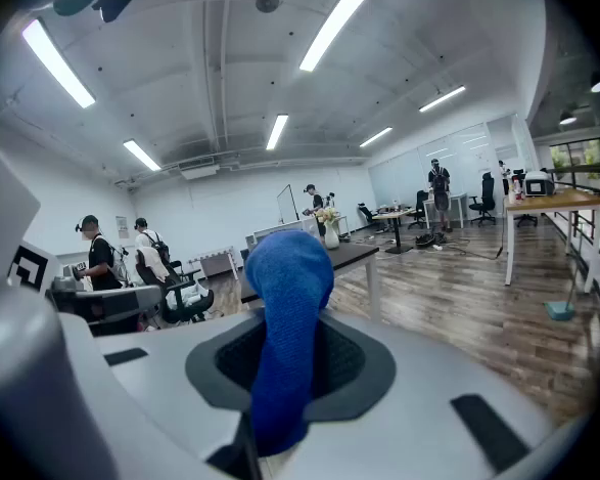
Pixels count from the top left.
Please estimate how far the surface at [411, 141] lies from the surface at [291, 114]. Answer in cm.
Approximately 373.2 centimeters
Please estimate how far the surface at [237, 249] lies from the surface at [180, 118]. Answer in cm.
Approximately 346.4 centimeters
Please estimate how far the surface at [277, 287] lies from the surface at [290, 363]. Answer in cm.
Approximately 4.7 centimeters
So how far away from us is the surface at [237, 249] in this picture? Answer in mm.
Approximately 4188 millimeters
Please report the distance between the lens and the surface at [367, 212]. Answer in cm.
Approximately 519.2 centimeters
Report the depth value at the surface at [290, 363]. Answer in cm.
Approximately 7.7 centimeters
